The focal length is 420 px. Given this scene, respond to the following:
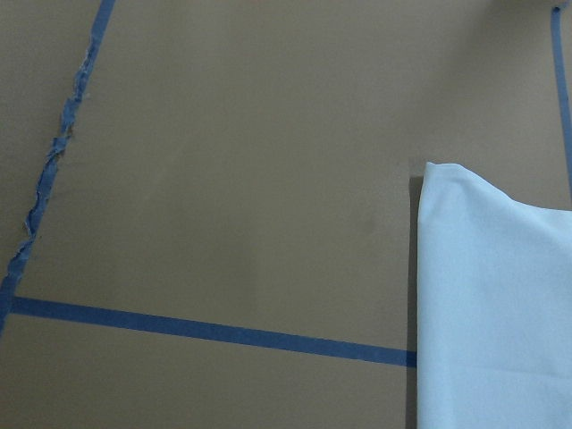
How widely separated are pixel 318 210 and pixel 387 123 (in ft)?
0.313

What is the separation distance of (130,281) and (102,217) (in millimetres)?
48

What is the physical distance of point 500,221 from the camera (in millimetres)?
317

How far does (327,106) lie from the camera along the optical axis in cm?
32.7

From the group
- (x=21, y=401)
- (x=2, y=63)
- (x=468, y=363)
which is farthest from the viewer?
(x=2, y=63)

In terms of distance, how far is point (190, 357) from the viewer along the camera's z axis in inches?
10.06

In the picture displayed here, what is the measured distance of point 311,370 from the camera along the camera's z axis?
263 mm

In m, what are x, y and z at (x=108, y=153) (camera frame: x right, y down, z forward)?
(-0.124, -0.044, 0.289)

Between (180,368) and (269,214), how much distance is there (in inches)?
4.50

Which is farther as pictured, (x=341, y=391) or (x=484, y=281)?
(x=484, y=281)

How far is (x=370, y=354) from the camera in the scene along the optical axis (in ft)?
0.890

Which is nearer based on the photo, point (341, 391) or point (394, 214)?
point (341, 391)

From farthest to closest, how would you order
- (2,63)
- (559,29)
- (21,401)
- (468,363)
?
(559,29) → (2,63) → (468,363) → (21,401)

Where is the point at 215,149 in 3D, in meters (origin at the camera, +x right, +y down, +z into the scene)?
(-0.051, -0.049, 0.302)

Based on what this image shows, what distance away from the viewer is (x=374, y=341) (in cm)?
27.5

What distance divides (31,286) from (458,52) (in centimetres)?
37.7

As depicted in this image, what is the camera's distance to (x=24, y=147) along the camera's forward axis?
281 millimetres

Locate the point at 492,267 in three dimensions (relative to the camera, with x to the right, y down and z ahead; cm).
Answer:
(15.1, 3.7, 30.4)

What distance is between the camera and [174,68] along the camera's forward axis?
318 millimetres

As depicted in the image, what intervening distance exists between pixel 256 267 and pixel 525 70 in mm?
301

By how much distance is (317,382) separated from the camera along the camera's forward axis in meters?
0.261

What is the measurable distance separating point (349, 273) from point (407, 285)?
0.137ft

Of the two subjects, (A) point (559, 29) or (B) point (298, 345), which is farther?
(A) point (559, 29)
